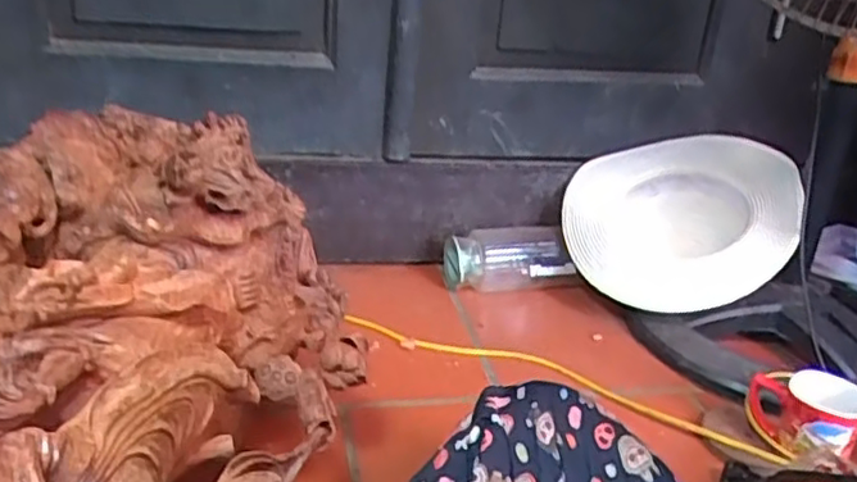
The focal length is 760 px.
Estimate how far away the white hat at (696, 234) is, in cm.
101.7
